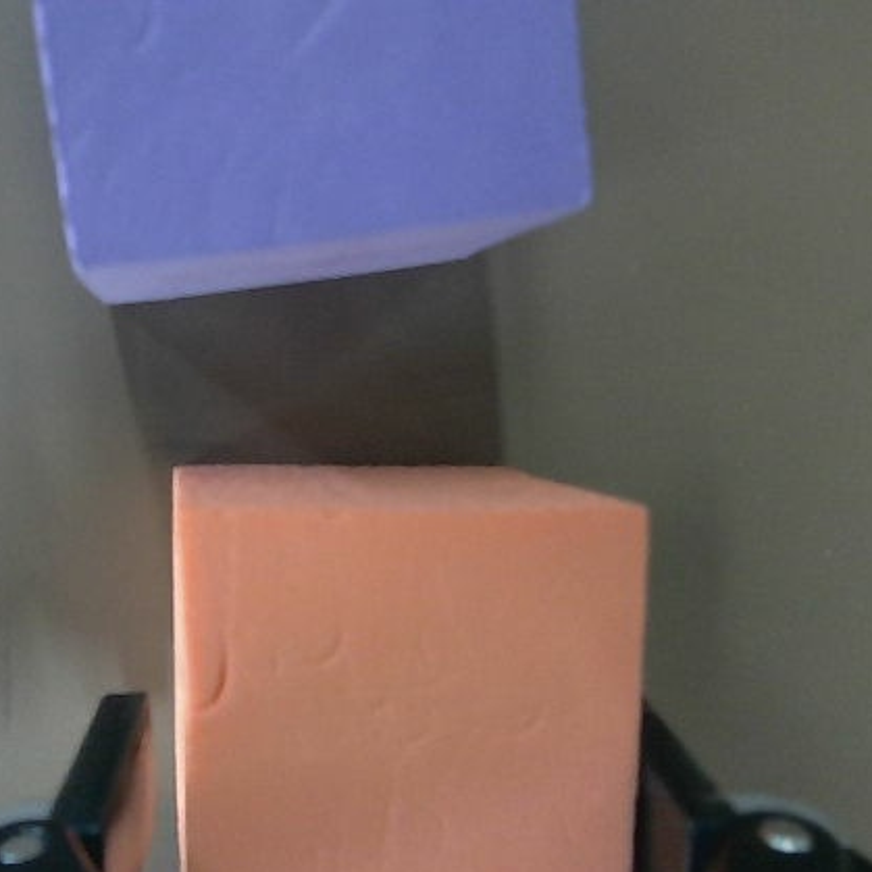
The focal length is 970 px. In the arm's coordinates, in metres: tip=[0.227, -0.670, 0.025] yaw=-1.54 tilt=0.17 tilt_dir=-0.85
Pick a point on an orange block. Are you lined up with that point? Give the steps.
Orange block: pixel (413, 731)
Going straight down, the gripper lands at: (372, 732)
Gap right in the picture ≈ -0.003 m
Gap up in the picture ≈ 0.013 m
Picture right, in the arm's axes = (cos(yaw), sin(yaw)) = (cos(-1.54), sin(-1.54)) = (0.031, -1.000)
Picture up, in the arm's axes = (-sin(yaw), cos(yaw)) = (1.000, 0.031)
Move = gap right · picture right + gap up · picture up = -0.003 · (0.031, -1.000) + 0.013 · (1.000, 0.031) = (0.013, 0.003) m
Target = tip + move = (0.227, -0.670) + (0.013, 0.003) = (0.240, -0.667) m
Distance to move = √(0.013² + 0.003²) = 0.013 m
Lined up (within 0.02 m)? 0.013 < 0.02, so yes
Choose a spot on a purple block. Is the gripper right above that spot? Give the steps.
Purple block: pixel (306, 134)
Going straight down, the gripper lands at: (372, 732)
Gap right in the picture ≈ -0.014 m
Gap up in the picture ≈ 0.083 m
Picture right, in the arm's axes = (cos(yaw), sin(yaw)) = (cos(-1.54), sin(-1.54)) = (0.031, -1.000)
Picture up, in the arm's axes = (-sin(yaw), cos(yaw)) = (1.000, 0.031)
Move = gap right · picture right + gap up · picture up = -0.014 · (0.031, -1.000) + 0.083 · (1.000, 0.031) = (0.083, 0.017) m
Target = tip + move = (0.227, -0.670) + (0.083, 0.017) = (0.310, -0.653) m
Distance to move = √(0.083² + 0.017²) = 0.085 m
Lined up (within 0.02 m)? 0.085 ≥ 0.02, so no
